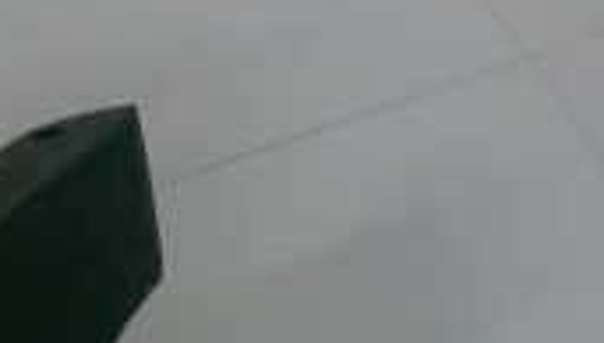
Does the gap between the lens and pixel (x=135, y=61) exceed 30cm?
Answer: No.
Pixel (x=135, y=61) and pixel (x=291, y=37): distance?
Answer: 4.2cm.
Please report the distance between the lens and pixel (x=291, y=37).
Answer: 22.2cm.
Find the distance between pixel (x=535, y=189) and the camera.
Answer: 20.7cm.
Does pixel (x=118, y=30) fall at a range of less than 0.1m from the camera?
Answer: No.
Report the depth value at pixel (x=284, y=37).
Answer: 22.2cm.
